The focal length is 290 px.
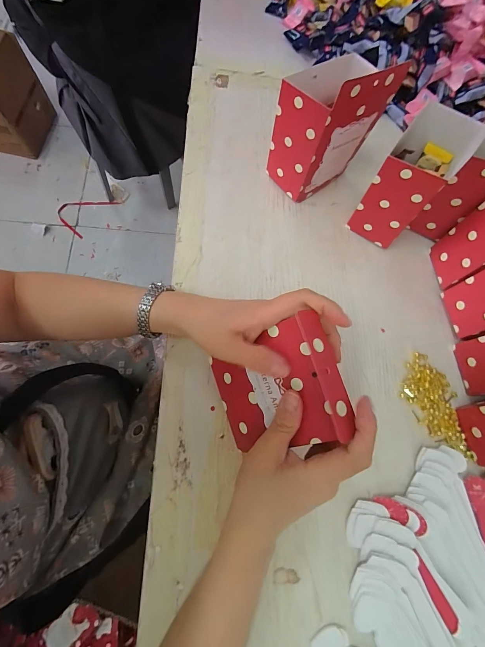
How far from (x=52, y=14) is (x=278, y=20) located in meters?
0.424

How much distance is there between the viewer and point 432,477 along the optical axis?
1.053 feet

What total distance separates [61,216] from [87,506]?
1060 millimetres

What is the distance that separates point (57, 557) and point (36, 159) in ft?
4.366

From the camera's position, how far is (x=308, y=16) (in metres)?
0.444

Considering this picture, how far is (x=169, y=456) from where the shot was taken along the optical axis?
30.7cm

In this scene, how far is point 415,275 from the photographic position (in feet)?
1.266

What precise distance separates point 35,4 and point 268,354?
77.1 centimetres

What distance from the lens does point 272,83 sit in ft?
1.405

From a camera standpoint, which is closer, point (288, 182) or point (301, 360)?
point (301, 360)

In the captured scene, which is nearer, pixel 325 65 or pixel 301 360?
pixel 301 360

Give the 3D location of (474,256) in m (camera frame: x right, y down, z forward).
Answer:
(0.267, -0.078, 0.328)

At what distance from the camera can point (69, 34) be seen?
56.6 cm

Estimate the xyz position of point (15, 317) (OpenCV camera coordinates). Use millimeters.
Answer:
(-222, -8, 295)

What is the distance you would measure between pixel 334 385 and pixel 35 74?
1479 mm

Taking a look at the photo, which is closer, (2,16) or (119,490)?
(119,490)

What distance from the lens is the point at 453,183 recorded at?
1.020ft

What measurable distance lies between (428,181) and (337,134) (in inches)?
4.13

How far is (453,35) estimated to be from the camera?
0.391 m

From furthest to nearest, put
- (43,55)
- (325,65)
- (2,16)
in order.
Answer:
(2,16) > (43,55) > (325,65)

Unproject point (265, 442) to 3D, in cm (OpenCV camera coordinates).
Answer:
(1.9, 9.2, 23.5)

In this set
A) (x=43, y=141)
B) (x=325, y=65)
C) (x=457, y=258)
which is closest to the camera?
(x=325, y=65)

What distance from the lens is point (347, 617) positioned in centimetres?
29.4
